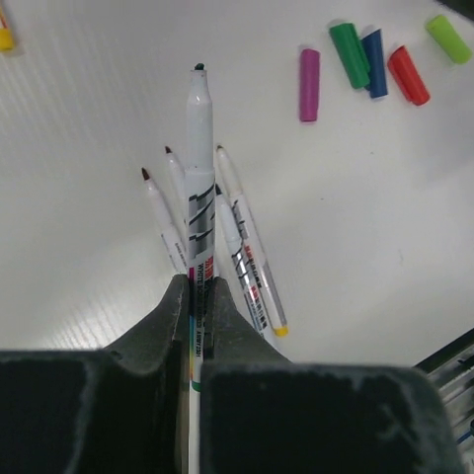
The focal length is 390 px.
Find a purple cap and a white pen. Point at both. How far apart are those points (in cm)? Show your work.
Purple cap: at (308, 72), depth ≈ 23.6 cm
White pen: at (199, 148), depth ≈ 11.7 cm
Difference in the image plane ≈ 9.6 cm
Depth difference = 23.6 - 11.7 = 11.9 cm
Total distance = √(difference in the image plane² + depth difference²) = √(9.6² + 11.9²) = 15.3 cm
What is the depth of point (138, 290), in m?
0.226
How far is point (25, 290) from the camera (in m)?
0.204
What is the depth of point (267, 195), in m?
0.246
